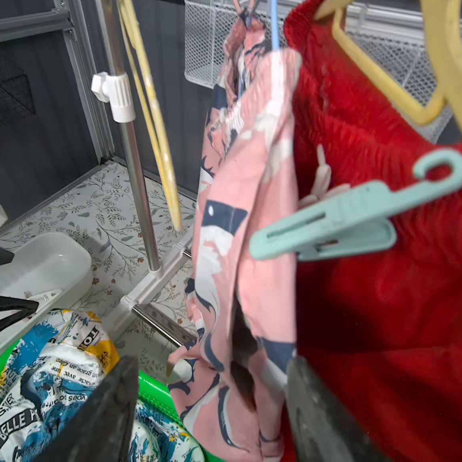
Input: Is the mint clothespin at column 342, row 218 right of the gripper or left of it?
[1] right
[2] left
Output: [1]
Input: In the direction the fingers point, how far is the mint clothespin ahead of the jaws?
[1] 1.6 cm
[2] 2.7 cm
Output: [2]
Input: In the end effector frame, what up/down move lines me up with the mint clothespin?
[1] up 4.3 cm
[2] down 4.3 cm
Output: [1]
